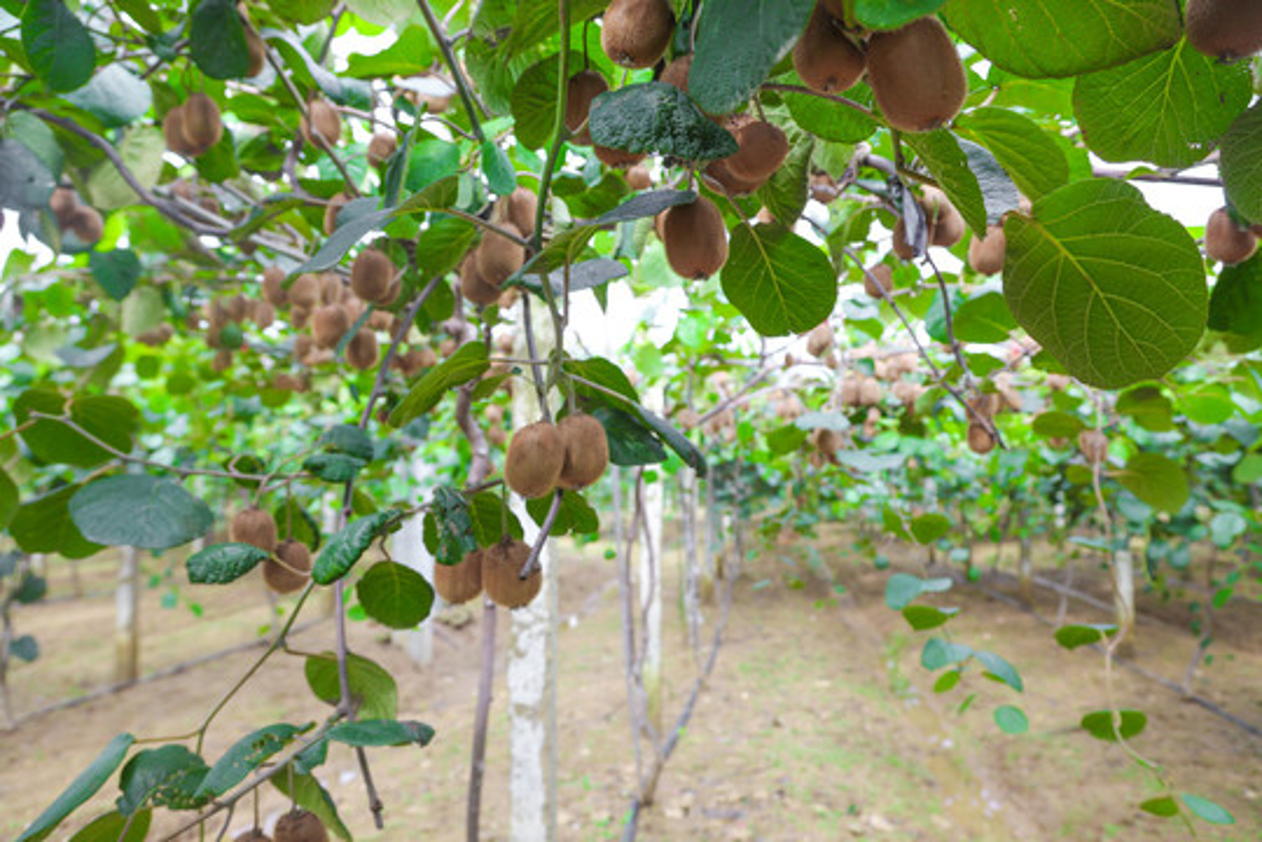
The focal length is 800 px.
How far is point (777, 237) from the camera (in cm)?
66.3
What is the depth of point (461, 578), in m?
0.800
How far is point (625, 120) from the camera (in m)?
0.443
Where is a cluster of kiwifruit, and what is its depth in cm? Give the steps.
Location: (557, 457)
Edges: (505, 473), (606, 438)
Size in pixels = sqrt((606 - 505)^2 + (473 - 438)^2) = 107 px
True size: about 8.1 cm
Distance from the camera = focal length * true size / size in pixels = 800 * 8.1 / 107 = 60.6 cm
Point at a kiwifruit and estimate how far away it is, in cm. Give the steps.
Location: (917, 76)
Edges: (903, 29), (931, 129)
Size in pixels = sqrt((931 - 903)^2 + (129 - 29)^2) = 104 px
True size: about 5.8 cm
Distance from the camera = focal length * true size / size in pixels = 800 * 5.8 / 104 = 44.6 cm
